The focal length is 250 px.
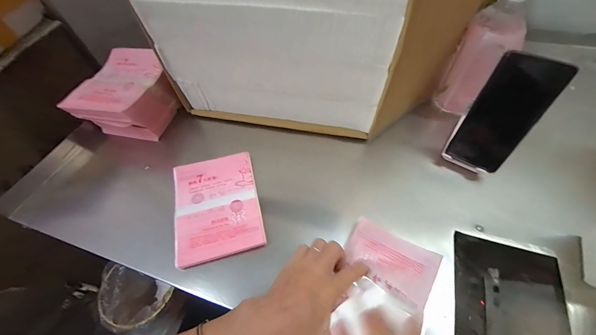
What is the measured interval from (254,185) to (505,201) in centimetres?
39.6

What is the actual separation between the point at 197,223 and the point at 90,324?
89.8cm

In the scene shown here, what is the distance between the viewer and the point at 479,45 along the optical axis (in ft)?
1.250

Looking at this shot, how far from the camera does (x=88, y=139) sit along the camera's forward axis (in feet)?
1.712

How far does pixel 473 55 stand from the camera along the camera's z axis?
1.285 ft

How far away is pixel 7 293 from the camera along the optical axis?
69.2cm

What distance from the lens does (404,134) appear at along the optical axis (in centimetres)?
47.5

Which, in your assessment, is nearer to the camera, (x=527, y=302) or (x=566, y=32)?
(x=527, y=302)

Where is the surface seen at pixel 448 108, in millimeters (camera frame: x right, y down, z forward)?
(281, -110, 471)

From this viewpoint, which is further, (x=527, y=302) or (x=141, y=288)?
(x=141, y=288)

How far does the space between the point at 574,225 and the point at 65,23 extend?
103.5cm

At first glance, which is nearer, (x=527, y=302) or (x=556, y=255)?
(x=556, y=255)

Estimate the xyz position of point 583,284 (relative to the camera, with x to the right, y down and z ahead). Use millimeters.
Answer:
(354, 145, 314)

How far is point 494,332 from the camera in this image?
1.397 ft

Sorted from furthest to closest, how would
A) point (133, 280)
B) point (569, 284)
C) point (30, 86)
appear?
point (133, 280) > point (30, 86) > point (569, 284)

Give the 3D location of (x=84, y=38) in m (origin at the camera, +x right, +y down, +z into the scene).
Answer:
(-0.538, -0.326, 0.638)

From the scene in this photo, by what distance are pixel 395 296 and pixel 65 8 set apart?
81.2cm

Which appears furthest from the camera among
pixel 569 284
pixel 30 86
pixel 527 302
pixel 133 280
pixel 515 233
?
pixel 133 280

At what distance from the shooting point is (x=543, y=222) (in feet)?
1.202

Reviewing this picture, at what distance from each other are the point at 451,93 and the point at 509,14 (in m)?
0.126

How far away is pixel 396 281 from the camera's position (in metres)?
0.332

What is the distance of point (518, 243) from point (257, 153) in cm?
52.9

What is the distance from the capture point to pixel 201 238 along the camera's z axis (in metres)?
0.362
